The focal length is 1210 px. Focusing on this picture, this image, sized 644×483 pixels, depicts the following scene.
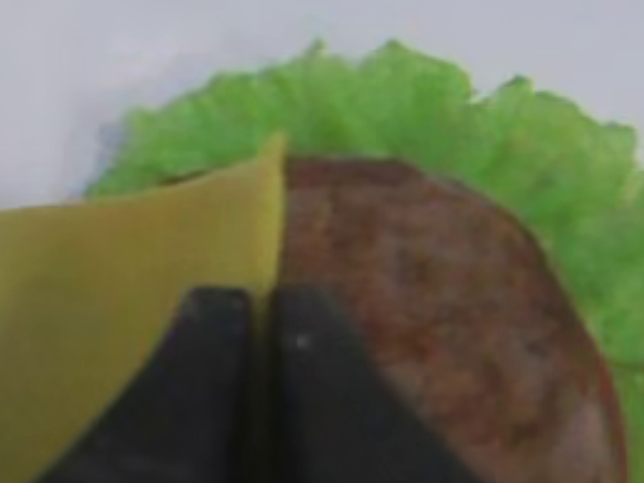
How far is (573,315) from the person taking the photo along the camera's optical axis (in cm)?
17.3

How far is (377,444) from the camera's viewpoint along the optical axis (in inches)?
3.46

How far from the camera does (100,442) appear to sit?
87mm

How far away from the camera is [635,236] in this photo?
18.4 centimetres

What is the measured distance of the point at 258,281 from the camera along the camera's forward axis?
0.428ft

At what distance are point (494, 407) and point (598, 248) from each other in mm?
35

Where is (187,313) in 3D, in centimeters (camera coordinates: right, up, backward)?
(-1.2, -0.7, -11.1)

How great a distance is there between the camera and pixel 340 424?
0.298 ft

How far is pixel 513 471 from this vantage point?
0.161 meters

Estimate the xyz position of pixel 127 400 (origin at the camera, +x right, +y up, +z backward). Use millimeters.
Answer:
(-15, -12, -94)

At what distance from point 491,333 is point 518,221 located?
0.017m

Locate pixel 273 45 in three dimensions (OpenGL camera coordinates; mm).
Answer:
(-9, 37, -224)

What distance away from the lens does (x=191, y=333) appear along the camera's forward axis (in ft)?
0.348

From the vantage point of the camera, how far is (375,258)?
17.0 cm

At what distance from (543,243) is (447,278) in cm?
2.6

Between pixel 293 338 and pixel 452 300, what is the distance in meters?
0.065
